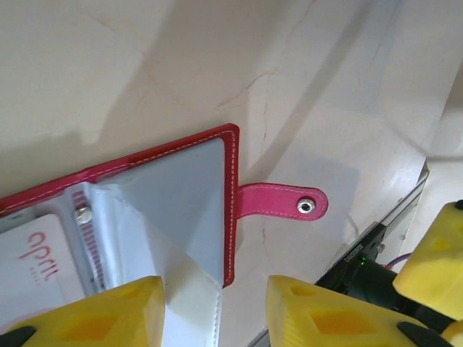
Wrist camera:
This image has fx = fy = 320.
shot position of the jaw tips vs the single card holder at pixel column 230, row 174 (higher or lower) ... Lower
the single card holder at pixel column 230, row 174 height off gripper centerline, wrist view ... Up: 0.3 cm
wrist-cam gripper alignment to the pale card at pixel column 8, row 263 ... Left: 6.3 cm / up: 0.6 cm
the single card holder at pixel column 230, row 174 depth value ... 15.8 cm
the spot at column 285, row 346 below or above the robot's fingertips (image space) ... Below
